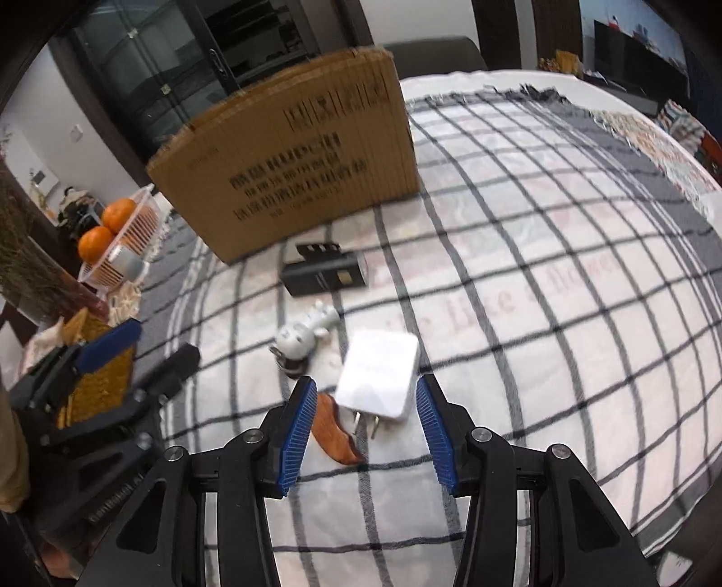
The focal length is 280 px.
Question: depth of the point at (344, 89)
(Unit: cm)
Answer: 15.9 cm

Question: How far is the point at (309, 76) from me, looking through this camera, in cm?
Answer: 14.5 cm

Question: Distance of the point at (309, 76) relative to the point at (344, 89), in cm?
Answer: 2.9 cm

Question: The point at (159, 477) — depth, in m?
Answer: 0.052 m

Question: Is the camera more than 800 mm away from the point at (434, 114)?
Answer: Nope

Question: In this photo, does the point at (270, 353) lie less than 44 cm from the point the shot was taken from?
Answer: Yep

